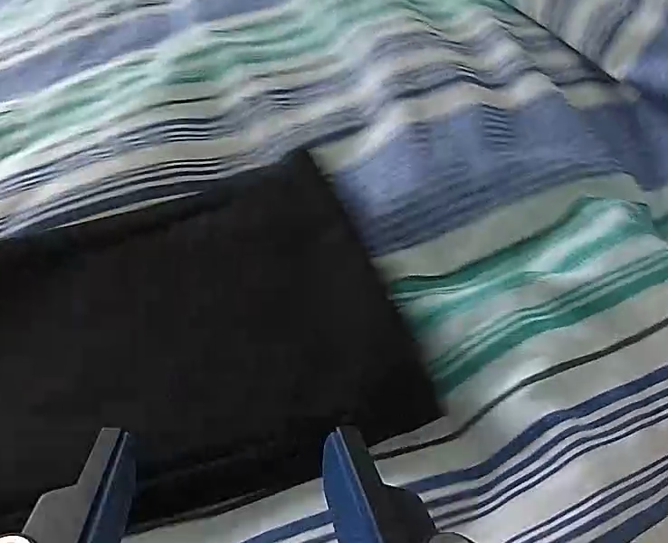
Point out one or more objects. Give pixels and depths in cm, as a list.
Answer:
- bedspread (624,267): 19.6 cm

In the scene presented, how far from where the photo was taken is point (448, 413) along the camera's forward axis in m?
0.173

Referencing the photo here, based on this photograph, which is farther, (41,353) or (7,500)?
(41,353)

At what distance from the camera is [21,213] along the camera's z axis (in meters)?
0.242

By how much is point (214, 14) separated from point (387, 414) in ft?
0.935

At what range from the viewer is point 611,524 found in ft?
0.470

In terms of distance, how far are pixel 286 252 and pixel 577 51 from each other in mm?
219

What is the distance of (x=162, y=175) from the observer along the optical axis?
0.251 m

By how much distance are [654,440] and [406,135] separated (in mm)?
163

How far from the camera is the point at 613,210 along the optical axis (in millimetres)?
212

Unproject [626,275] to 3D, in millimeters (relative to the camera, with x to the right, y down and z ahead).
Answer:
(113, 0, 193)

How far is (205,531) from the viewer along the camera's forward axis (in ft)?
0.499

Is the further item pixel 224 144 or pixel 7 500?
pixel 224 144

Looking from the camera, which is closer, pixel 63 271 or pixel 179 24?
pixel 63 271

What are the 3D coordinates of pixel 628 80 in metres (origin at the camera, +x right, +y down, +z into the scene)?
(0.165, -0.103, 0.262)

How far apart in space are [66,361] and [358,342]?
111 mm

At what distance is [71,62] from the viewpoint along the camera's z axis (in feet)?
1.067

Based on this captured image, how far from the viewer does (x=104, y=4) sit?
1.232 ft
